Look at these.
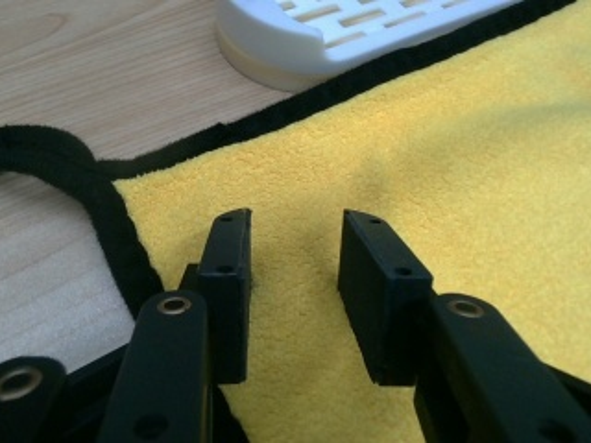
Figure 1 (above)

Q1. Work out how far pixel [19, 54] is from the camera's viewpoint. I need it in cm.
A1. 14.2

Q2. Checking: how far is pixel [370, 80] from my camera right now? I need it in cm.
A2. 14.5

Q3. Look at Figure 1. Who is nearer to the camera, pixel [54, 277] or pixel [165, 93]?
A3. pixel [54, 277]

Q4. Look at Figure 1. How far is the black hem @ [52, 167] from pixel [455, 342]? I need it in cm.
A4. 9.8

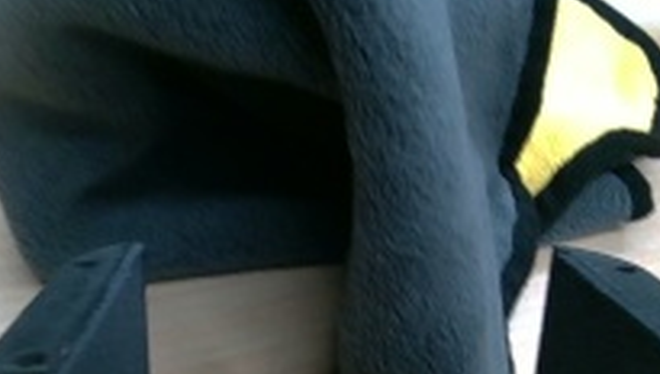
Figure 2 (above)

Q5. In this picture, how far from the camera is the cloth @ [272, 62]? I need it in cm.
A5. 12.4

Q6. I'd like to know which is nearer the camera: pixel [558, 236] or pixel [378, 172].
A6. pixel [378, 172]

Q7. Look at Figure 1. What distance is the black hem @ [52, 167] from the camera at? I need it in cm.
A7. 9.7

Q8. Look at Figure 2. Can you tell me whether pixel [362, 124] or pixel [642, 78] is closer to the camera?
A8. pixel [362, 124]

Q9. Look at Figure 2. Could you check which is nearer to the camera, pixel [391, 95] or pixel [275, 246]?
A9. pixel [391, 95]

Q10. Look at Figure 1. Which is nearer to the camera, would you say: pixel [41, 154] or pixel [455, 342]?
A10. pixel [455, 342]

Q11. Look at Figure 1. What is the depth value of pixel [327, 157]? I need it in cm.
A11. 12.0

